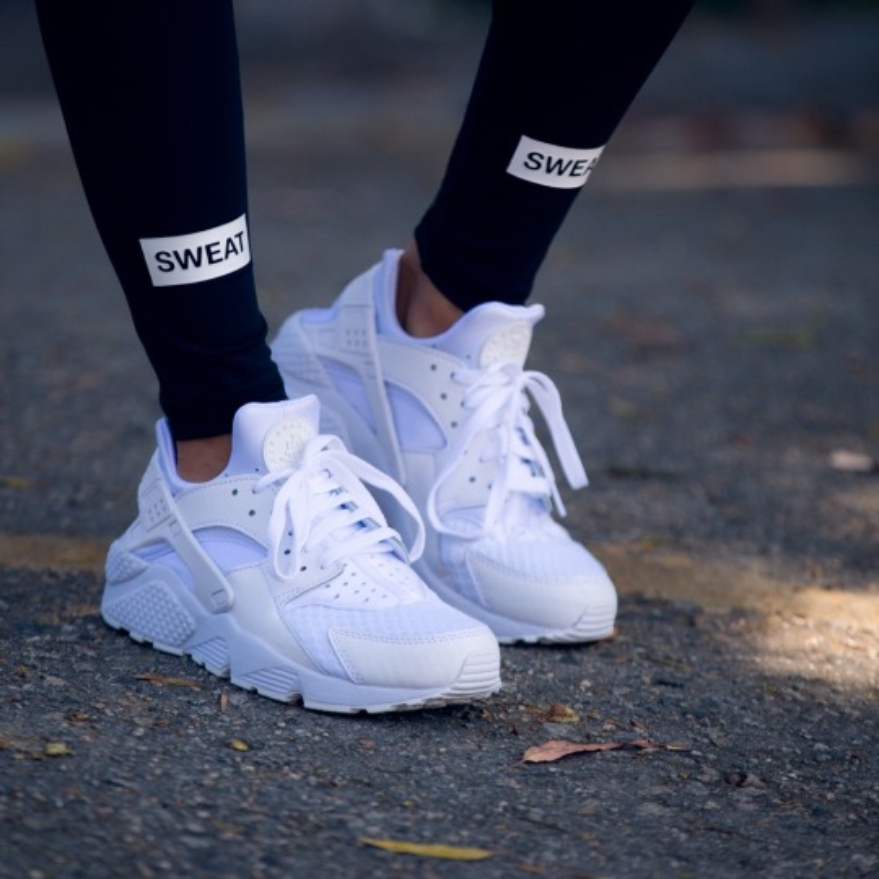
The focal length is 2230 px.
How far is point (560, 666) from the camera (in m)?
1.39
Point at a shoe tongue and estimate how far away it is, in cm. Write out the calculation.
Pixel: (492, 334)
Opposite edges: (437, 347), (542, 316)
Size in the image = √((542 - 437)² + (347 - 316)²) = 109 px
Physical size ≈ 7.1 cm
Distance = focal length × physical size / size in the image = 2230 × 7.1 / 109 = 145.3 cm
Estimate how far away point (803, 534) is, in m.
1.72
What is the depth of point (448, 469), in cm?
142.8
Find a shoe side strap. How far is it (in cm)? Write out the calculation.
Pixel: (367, 360)
Opposite edges: (350, 284), (401, 484)
Size in the image = √((401 - 350)² + (484 - 284)²) = 206 px
Physical size ≈ 13.6 cm
Distance = focal length × physical size / size in the image = 2230 × 13.6 / 206 = 147.2 cm
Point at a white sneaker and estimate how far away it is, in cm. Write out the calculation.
Pixel: (290, 577)
Opposite edges: (140, 492), (495, 687)
Size in the image = √((495 - 140)² + (687 - 492)²) = 405 px
Physical size ≈ 23.7 cm
Distance = focal length × physical size / size in the image = 2230 × 23.7 / 405 = 130.5 cm
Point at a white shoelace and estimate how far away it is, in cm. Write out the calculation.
Pixel: (511, 440)
Opposite edges: (490, 529), (523, 370)
Size in the image = √((523 - 490)² + (529 - 370)²) = 162 px
Physical size ≈ 10.5 cm
Distance = focal length × physical size / size in the image = 2230 × 10.5 / 162 = 144.5 cm
